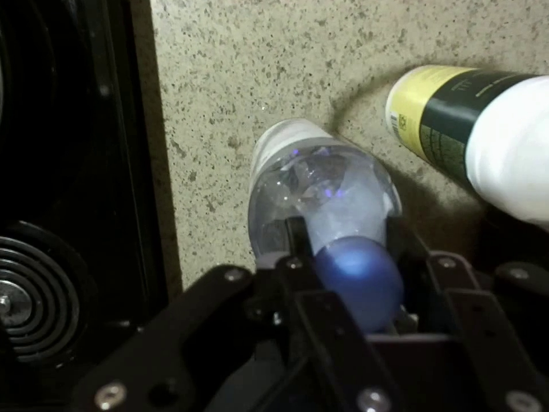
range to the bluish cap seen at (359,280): 5.6 inches
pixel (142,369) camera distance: 3.3 inches
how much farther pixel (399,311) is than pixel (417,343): 1.9 inches
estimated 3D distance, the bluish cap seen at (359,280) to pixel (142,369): 3.1 inches
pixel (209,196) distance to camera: 17.8 inches
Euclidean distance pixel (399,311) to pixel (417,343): 2.0 inches
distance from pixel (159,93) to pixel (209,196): 4.6 inches
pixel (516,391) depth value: 2.8 inches
